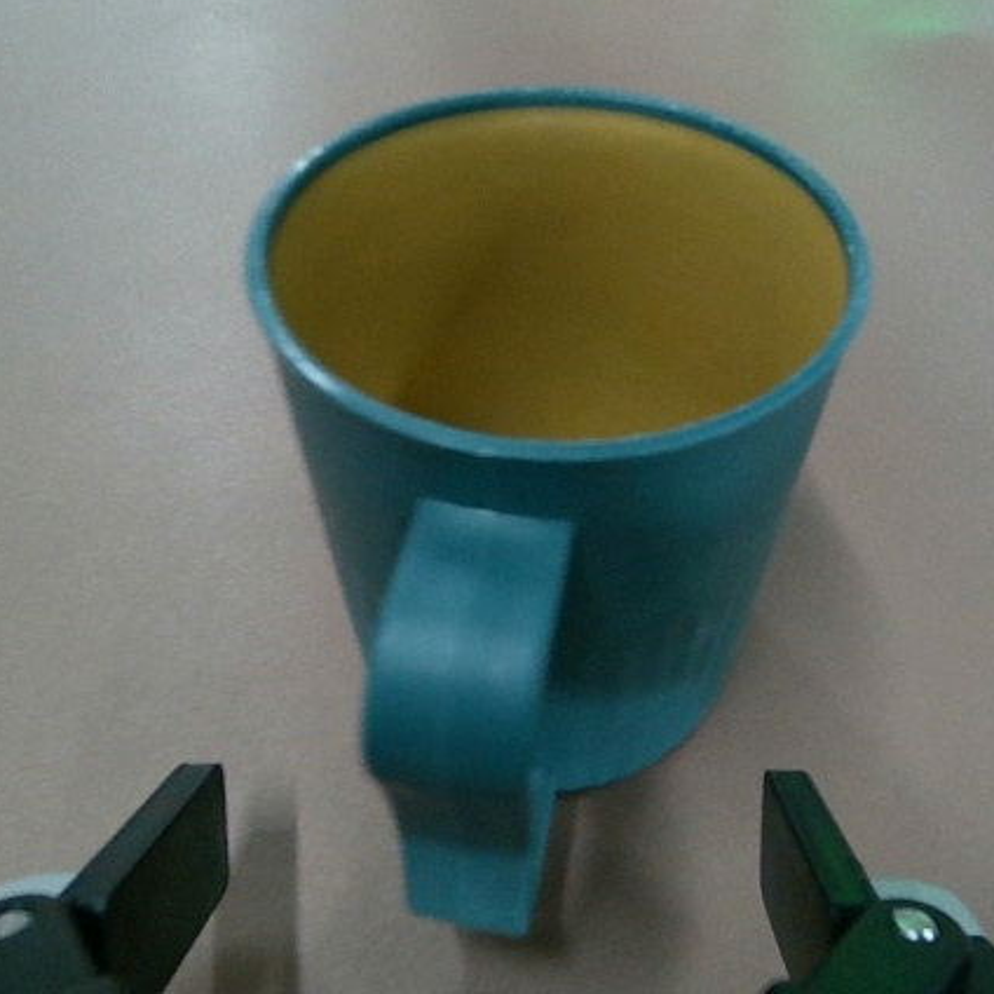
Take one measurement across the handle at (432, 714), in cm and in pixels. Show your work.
Physical span ≈ 1.8 cm
Endpoints: (368, 710), (541, 722)
Apparent span = √((541 - 368)² + (722 - 710)²) = 173 px
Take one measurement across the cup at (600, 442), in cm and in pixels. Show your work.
Physical span ≈ 11.4 cm
Endpoints: (513, 89), (675, 747)
Apparent span = √((675 - 513)² + (747 - 89)²) = 678 px
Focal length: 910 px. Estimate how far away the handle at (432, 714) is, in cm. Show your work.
Distance = focal length × physical span / apparent span = 910 × 1.8 / 173 = 9.5 cm
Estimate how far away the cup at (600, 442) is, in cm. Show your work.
Distance = focal length × physical span / apparent span = 910 × 11.4 / 678 = 15.3 cm
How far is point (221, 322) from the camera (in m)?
0.252
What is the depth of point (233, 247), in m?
0.277
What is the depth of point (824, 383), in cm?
11.2
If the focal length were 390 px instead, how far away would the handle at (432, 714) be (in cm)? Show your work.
Distance = focal length × physical span / apparent span = 390 × 1.8 / 173 = 4.1 cm
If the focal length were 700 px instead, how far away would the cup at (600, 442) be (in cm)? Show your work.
Distance = focal length × physical span / apparent span = 700 × 11.4 / 678 = 11.8 cm
